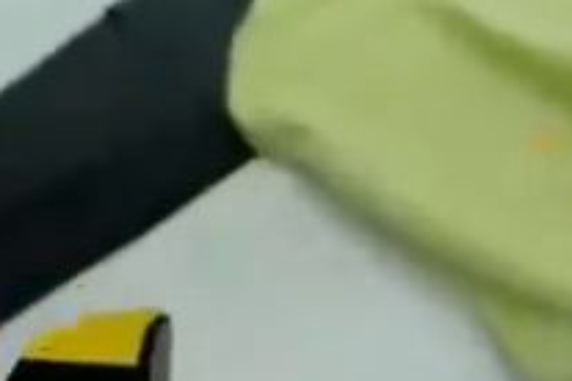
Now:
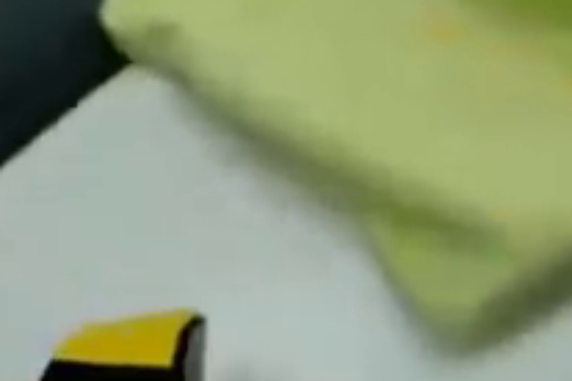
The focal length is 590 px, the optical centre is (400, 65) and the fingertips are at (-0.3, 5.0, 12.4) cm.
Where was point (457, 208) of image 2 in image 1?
[554, 291]
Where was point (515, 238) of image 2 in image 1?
out of view
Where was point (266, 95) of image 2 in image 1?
[393, 193]
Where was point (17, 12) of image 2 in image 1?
[137, 94]
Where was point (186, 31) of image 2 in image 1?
[319, 131]
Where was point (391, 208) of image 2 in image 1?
[501, 294]
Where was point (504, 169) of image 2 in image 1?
out of view
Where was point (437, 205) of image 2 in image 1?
[538, 289]
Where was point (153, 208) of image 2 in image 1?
[286, 288]
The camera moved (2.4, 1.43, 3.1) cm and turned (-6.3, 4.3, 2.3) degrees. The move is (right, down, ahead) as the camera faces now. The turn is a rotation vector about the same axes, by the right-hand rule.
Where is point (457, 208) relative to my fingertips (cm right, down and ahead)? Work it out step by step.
Match in image 1: (554, 291)
Lens distortion: too large to triangulate
Depth by eye ≈ 15.6 cm
Right of the camera = (x - centre x) * depth / focal length = (457 - 400) * 15.6 / 590 = 1.5 cm
Down from the camera = (y - centre y) * depth / focal length = (208 - 65) * 15.6 / 590 = 3.8 cm
From the fingertips = (right, down, depth) - fingertips = (1.5, 3.8, 15.6) - (-0.3, 5.0, 12.4) = (1.8, -1.2, 3.2) cm
Would closing now pinch that exact spot? no
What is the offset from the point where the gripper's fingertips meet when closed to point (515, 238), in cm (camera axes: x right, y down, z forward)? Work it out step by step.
Match in image 1: out of view, so can't triangulate
Depth by eye ≈ 15.0 cm
Right of the camera ≈ 3.1 cm
Down from the camera ≈ 4.6 cm
From the fingertips = (right, down, depth) - fingertips = (3.1, 4.6, 15.0) - (-0.3, 5.0, 12.4) = (3.4, -0.4, 2.6) cm
Would closing now pinch that exact spot? no
